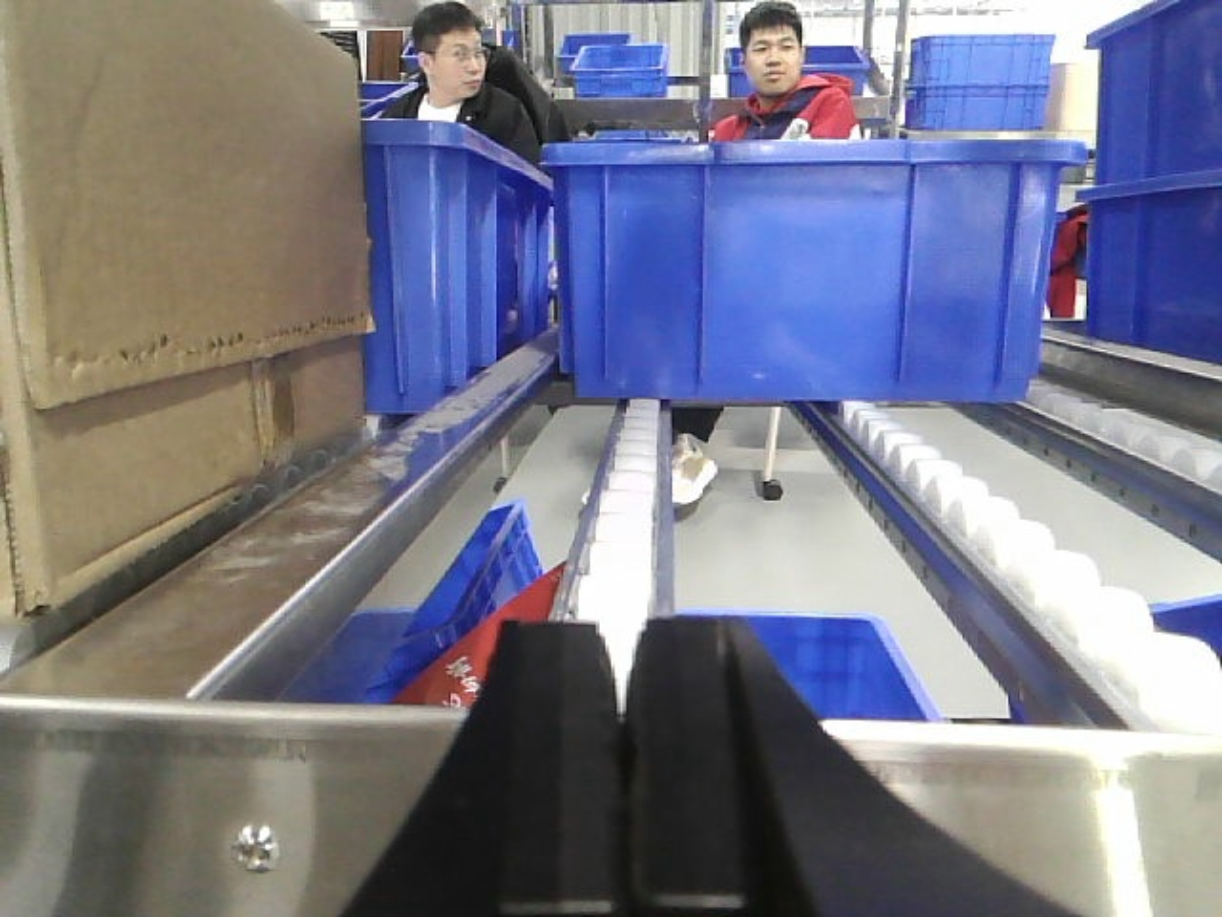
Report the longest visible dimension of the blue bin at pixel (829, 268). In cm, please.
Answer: It comes to about 32.7 centimetres.
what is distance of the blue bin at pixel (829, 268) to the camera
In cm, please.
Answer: Looks like 64.1 centimetres.
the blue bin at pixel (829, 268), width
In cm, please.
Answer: The blue bin at pixel (829, 268): about 17.2 centimetres.
